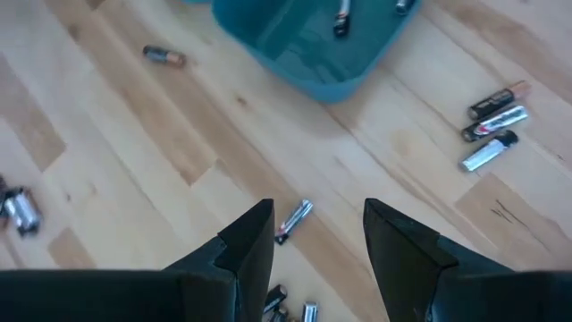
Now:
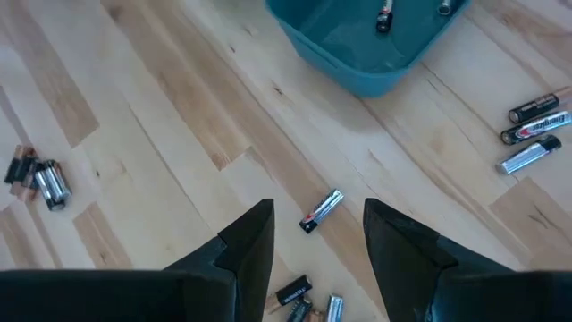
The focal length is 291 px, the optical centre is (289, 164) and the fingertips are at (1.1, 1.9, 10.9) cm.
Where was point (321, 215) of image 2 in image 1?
[292, 226]
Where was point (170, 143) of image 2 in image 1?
[138, 161]
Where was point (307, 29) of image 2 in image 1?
[264, 42]
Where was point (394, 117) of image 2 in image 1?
[358, 121]
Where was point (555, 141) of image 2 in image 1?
[512, 136]
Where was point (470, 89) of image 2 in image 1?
[430, 88]
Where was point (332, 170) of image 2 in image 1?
[301, 179]
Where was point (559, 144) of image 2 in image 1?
[516, 139]
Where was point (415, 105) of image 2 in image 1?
[377, 108]
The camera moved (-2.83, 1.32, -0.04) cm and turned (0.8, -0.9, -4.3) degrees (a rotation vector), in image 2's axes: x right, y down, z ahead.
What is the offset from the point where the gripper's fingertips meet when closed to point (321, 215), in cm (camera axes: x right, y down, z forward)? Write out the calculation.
Same point in image 1: (292, 226)
Lens distortion: small
Without the rotation = (292, 226) rotated by (-0.8, 0.9, 4.3) degrees = (292, 230)
Shift in x = 292 − 321 = -29 px
Pixels from centre = 292 − 289 = 3 px
Depth = (focal length × move right − pixels from centre × move ahead) / shift = (291 × (-2.83) − 3 × (-0.04)) / (-29) = (-823.53 − (-0.12)) / (-29) = -823.41 / (-29) = 28.4 cm
Right of the camera = (x − centre x) × depth / focal length = (321 − 289) × 28.4 / 291 = 3.1 cm
Down from the camera = (y − centre y) × depth / focal length = (215 − 164) × 28.4 / 291 = 5.0 cm
From the fingertips = (right, down, depth) − fingertips = (3.1, 5.0, 28.4) − (1.1, 1.9, 10.9) = (2.0, 3.1, 17.5) cm
Is that point where the fingertips would close? no
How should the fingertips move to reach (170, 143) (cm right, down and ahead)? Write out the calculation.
Same point in image 1: (138, 161)
Lens distortion: small
Without the rotation = (138, 161) rotated by (-0.8, 0.9, 4.3) degrees = (144, 154)
Shift in x = 144 − 170 = -26 px
Pixels from centre = 144 − 289 = -145 px
Depth = (focal length × move right − pixels from centre × move ahead) / shift = (291 × (-2.83) − (-145) × (-0.04)) / (-26) = (-823.53 − 5.8) / (-26) = -829.33 / (-26) = 31.9 cm
Right of the camera = (x − centre x) × depth / focal length = (170 − 289) × 31.9 / 291 = -13.0 cm
Down from the camera = (y − centre y) × depth / focal length = (143 − 164) × 31.9 / 291 = -2.3 cm
From the fingertips = (right, down, depth) − fingertips = (-13.0, -2.3, 31.9) − (1.1, 1.9, 10.9) = (-14.1, -4.2, 21.0) cm
Is that point where the fingertips would close? no
